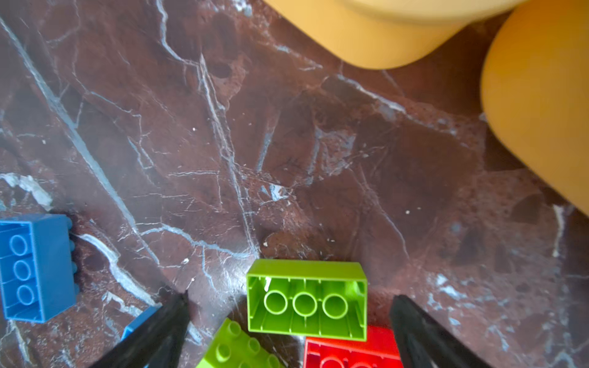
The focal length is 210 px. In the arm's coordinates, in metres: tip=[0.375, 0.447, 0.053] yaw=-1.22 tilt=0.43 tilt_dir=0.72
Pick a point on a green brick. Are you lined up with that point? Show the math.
Green brick: pixel (307, 298)
Spot straight below the gripper: (290, 280)
Offset right in the picture: about 0.009 m
Offset up in the picture: about -0.012 m
Picture right, in the arm's axes = (cos(yaw), sin(yaw)) = (cos(-1.22), sin(-1.22)) = (0.344, -0.939)
Picture up, in the arm's axes = (-sin(yaw), cos(yaw)) = (0.939, 0.344)
Move = offset right * picture right + offset up * picture up = 0.009 * (0.344, -0.939) + (-0.012) * (0.939, 0.344) = (-0.008, -0.013) m
New position = tip + move = (0.375, 0.447) + (-0.008, -0.013) = (0.367, 0.434) m
Distance to move = sqrt((-0.008)^2 + (-0.013)^2) = 0.015 m
Lined up (within 0.02 m)? 0.015 < 0.02, so yes
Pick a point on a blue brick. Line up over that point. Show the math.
Blue brick: pixel (41, 263)
Spot straight below the gripper: (290, 280)
Offset right in the picture: about -0.162 m
Offset up in the picture: about 0.001 m
Picture right, in the arm's axes = (cos(yaw), sin(yaw)) = (cos(-1.22), sin(-1.22)) = (0.344, -0.939)
Picture up, in the arm's axes = (-sin(yaw), cos(yaw)) = (0.939, 0.344)
Move = offset right * picture right + offset up * picture up = -0.162 * (0.344, -0.939) + 0.001 * (0.939, 0.344) = (-0.055, 0.152) m
New position = tip + move = (0.375, 0.447) + (-0.055, 0.152) = (0.320, 0.599) m
Distance to move = sqrt((-0.055)^2 + 0.152^2) = 0.162 m
Lined up before moving (within 0.02 m)? 0.162 >= 0.02, so no
